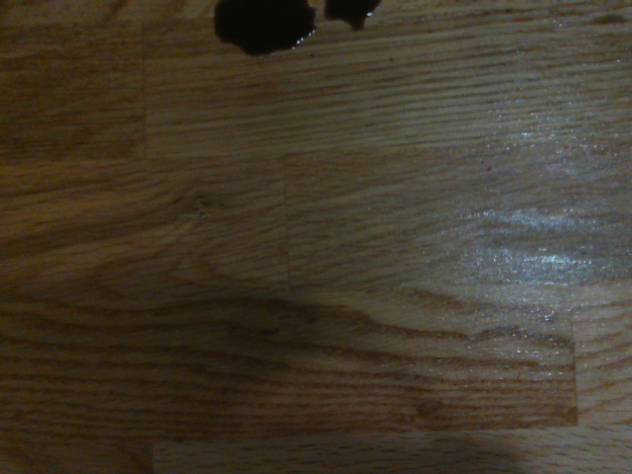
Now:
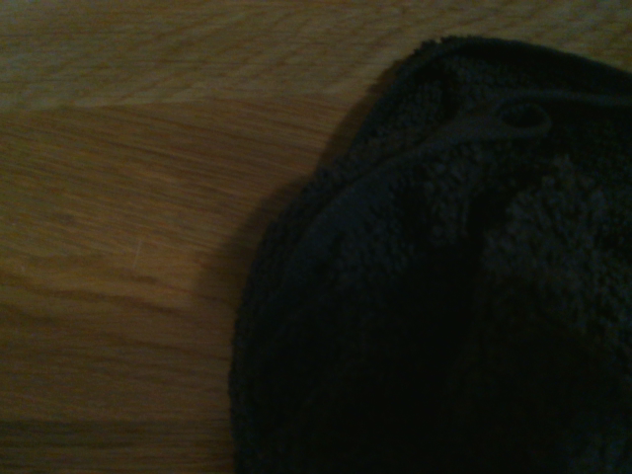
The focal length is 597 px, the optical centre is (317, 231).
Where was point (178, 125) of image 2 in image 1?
out of view
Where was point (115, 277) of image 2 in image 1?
out of view
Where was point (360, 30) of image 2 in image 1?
out of view
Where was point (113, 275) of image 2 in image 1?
out of view
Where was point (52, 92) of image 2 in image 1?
out of view
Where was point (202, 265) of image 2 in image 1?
out of view
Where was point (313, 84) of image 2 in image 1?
out of view
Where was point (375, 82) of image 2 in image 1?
out of view
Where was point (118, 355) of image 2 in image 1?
out of view
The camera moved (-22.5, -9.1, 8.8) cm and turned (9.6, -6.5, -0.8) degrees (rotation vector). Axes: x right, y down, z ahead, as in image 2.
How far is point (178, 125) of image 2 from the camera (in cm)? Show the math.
Match in image 1: out of view, so can't triangulate
Depth ≈ 20.0 cm
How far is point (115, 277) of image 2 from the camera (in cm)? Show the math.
Match in image 1: out of view, so can't triangulate
Depth ≈ 19.1 cm
